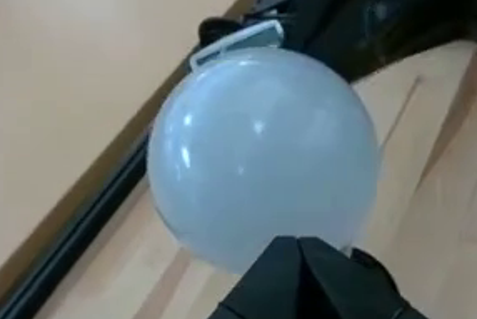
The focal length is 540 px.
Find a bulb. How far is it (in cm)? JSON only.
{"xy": [264, 161], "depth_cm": 12.0}
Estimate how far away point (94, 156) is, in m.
0.66
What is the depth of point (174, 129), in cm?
12.7
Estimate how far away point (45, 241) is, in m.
0.60
